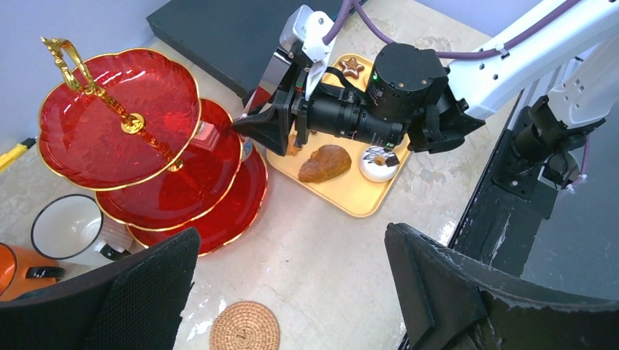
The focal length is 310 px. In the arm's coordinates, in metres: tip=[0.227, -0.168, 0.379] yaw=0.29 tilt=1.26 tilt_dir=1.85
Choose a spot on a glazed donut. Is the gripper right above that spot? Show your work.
Glazed donut: at (379, 173)
Where the gripper would land: (301, 294)
Gap right in the picture ≈ 0.129 m
Gap up in the picture ≈ 0.191 m
Picture right, in the arm's axes = (cos(yaw), sin(yaw)) = (cos(0.29), sin(0.29)) = (0.958, 0.286)
Picture up, in the arm's axes = (-sin(yaw), cos(yaw)) = (-0.286, 0.958)
Move = gap right * picture right + gap up * picture up = 0.129 * (0.958, 0.286) + 0.191 * (-0.286, 0.958) = (0.069, 0.220) m
Goal = tip + move = (0.227, -0.168) + (0.069, 0.220) = (0.296, 0.052) m
Length of the move = sqrt(0.069^2 + 0.220^2) = 0.231 m
Lined up (within 0.02 m)? 0.231 >= 0.02, so no
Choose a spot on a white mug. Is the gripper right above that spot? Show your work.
White mug: at (76, 236)
Where the gripper would land: (301, 294)
Gap right in the picture ≈ -0.310 m
Gap up in the picture ≈ 0.066 m
Picture right, in the arm's axes = (cos(yaw), sin(yaw)) = (cos(0.29), sin(0.29)) = (0.958, 0.286)
Picture up, in the arm's axes = (-sin(yaw), cos(yaw)) = (-0.286, 0.958)
Move = gap right * picture right + gap up * picture up = -0.310 * (0.958, 0.286) + 0.066 * (-0.286, 0.958) = (-0.316, -0.025) m
Goal = tip + move = (0.227, -0.168) + (-0.316, -0.025) = (-0.089, -0.193) m
Length of the move = sqrt((-0.316)^2 + (-0.025)^2) = 0.317 m
Lined up (within 0.02 m)? 0.317 >= 0.02, so no
